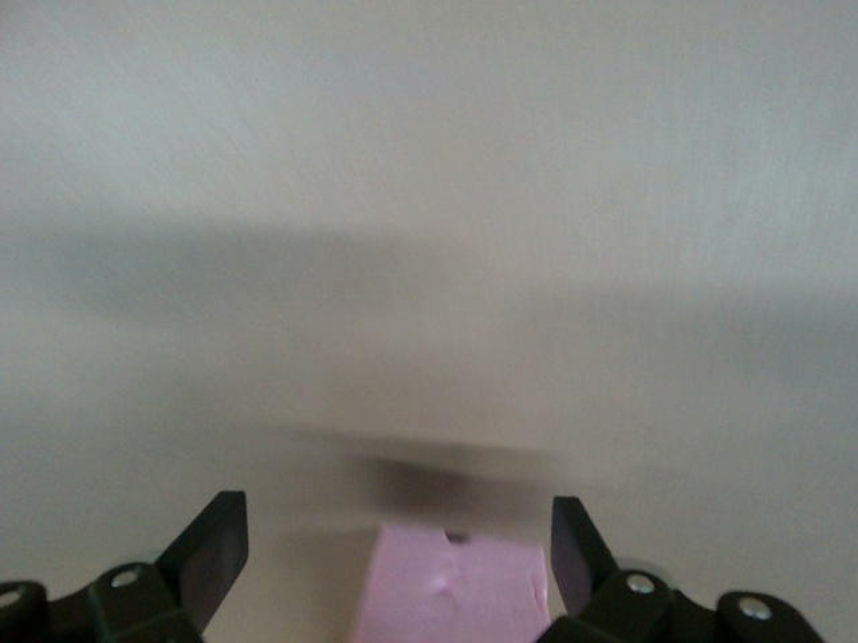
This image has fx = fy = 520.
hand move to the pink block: right 1.1 cm, down 2.2 cm and back 0.1 cm
